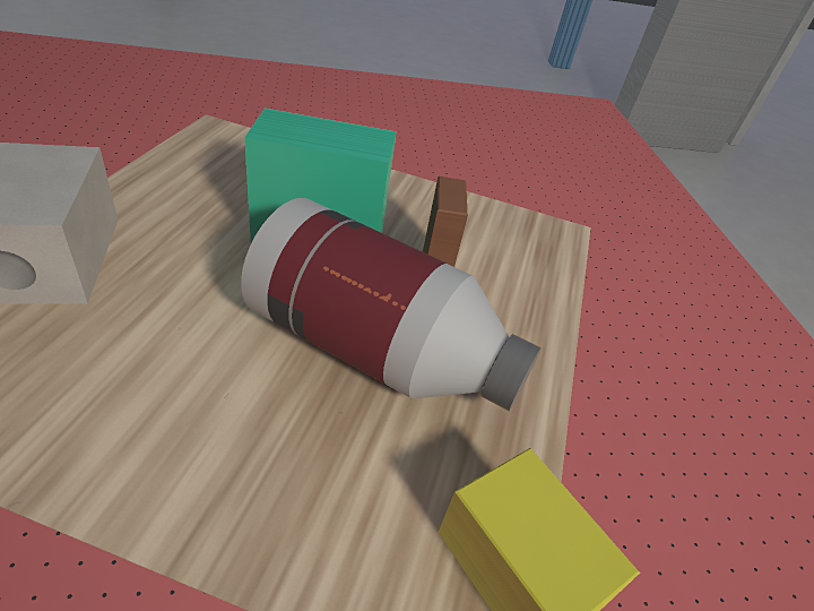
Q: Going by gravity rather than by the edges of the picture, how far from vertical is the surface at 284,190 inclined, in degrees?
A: 0
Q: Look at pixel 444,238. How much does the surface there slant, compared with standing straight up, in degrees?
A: 0
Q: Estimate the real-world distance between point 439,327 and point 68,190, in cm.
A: 18.5
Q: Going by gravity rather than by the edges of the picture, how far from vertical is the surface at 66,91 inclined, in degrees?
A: 90
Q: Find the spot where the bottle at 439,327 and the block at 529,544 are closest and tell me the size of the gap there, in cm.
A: 2.2
